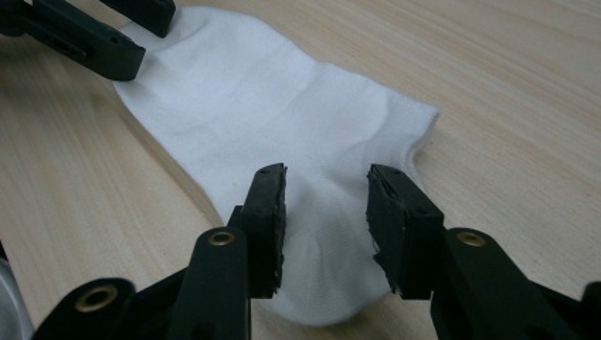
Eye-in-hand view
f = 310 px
In terms of distance to the camera, between pixel [126, 160] and pixel [27, 97] the larger belongs to pixel [27, 97].
In terms of distance to the camera, between pixel [70, 190] and pixel [364, 197] the larger belongs to pixel [70, 190].
The estimated depth of pixel [591, 172] from the camera is 0.115 m.
In this image, the depth of pixel [515, 105] is roughly 0.132 m.
Looking through the camera, pixel [546, 193] is about 0.114 m away.
